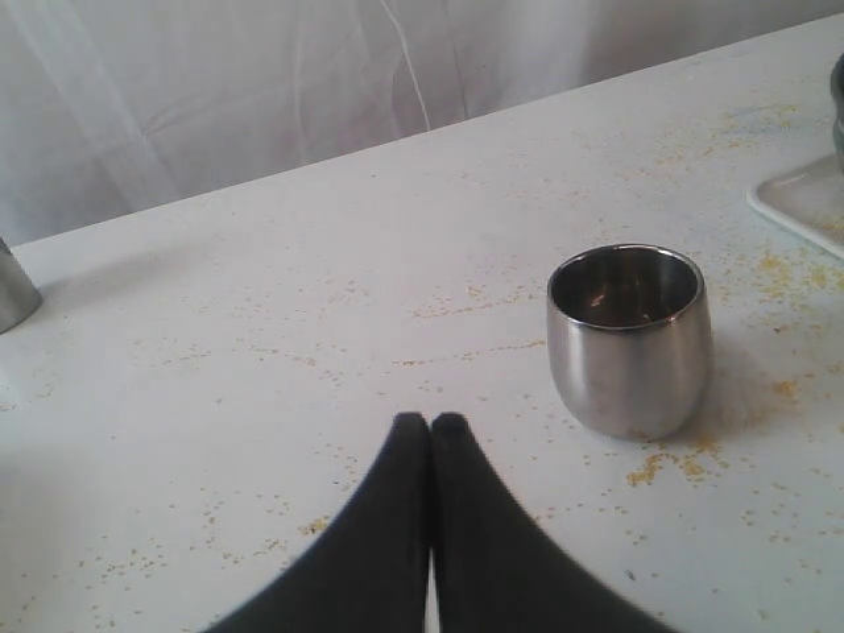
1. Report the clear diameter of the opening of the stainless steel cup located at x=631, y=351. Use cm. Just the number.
5.8
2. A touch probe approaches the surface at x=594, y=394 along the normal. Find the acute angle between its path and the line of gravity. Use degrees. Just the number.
90
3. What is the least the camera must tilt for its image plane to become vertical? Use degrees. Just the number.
36
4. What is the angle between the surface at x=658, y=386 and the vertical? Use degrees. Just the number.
2
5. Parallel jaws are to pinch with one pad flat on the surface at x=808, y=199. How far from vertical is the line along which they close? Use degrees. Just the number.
1
